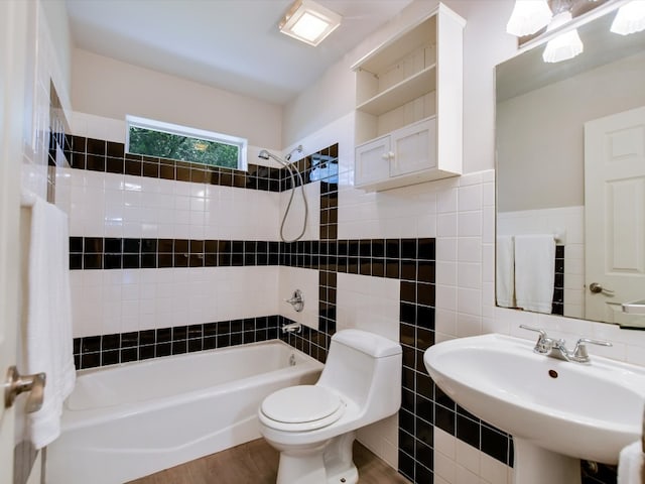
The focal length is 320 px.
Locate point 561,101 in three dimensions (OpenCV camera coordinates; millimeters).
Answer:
(895, -526, 1202)

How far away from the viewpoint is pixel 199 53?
219 centimetres

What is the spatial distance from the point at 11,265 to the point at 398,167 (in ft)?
4.63

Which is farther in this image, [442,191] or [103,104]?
[103,104]

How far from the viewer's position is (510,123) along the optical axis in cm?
133

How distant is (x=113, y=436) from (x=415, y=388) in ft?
5.04

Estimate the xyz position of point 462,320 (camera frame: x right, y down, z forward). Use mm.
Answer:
(634, 355, 1461)

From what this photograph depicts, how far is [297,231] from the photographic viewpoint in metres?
2.65

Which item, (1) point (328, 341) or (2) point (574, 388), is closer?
(2) point (574, 388)

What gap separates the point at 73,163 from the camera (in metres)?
2.09

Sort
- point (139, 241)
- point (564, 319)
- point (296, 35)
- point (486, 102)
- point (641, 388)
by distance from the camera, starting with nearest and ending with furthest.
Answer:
1. point (641, 388)
2. point (564, 319)
3. point (486, 102)
4. point (296, 35)
5. point (139, 241)

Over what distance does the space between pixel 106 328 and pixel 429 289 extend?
2120mm

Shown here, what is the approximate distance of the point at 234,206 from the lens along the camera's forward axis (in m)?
2.68

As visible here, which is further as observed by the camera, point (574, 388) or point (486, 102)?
point (486, 102)

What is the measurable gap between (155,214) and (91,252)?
1.55ft

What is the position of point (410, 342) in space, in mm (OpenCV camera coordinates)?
(464, 528, 1691)

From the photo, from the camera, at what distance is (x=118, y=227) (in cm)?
223

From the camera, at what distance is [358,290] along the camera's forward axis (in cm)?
202

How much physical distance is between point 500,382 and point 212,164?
2.42 metres

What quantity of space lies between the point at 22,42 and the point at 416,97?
1.59 meters

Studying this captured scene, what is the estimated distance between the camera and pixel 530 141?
1276 mm

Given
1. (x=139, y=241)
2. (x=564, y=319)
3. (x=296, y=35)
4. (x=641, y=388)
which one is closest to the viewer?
(x=641, y=388)

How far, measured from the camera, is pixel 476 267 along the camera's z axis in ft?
4.64
